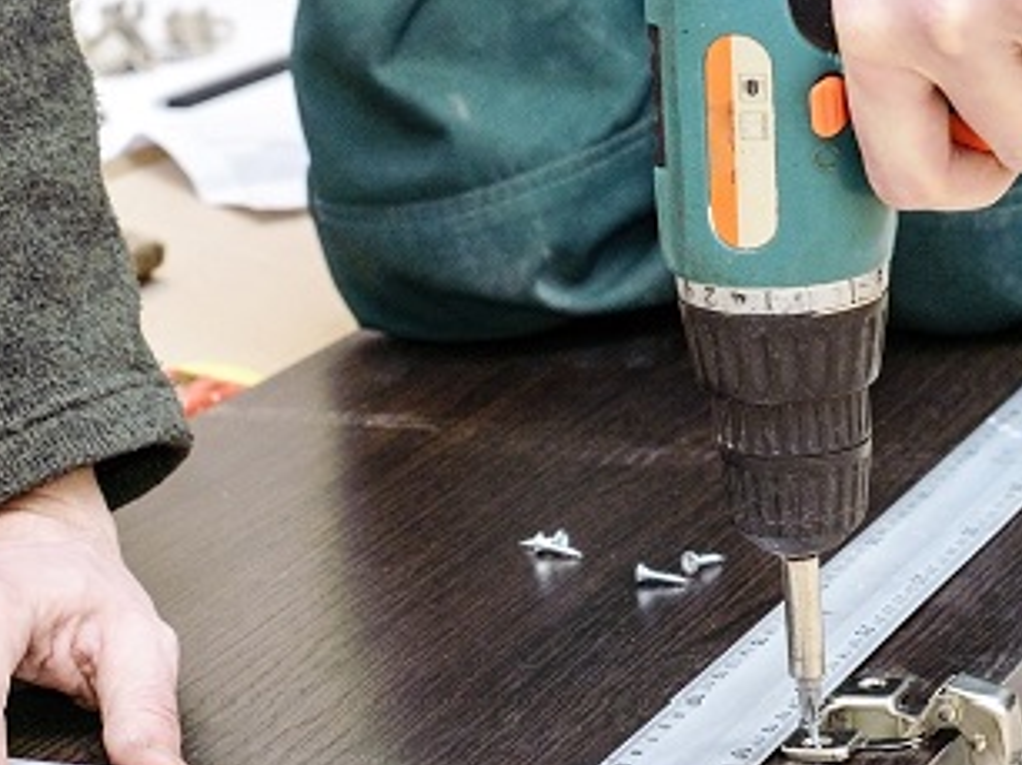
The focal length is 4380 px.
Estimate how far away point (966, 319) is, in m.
1.481
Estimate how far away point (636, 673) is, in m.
1.228
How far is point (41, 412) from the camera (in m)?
1.211
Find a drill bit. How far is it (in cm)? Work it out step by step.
Pixel: (806, 639)
Opposite edges: (799, 559), (813, 739)
Apparent size = √((813 − 799)² + (739 − 559)²) = 181 px
Actual size ≈ 4.8 cm
Depth = focal length × actual size / apparent size = 4380 × 4.8 / 181 = 116.2 cm
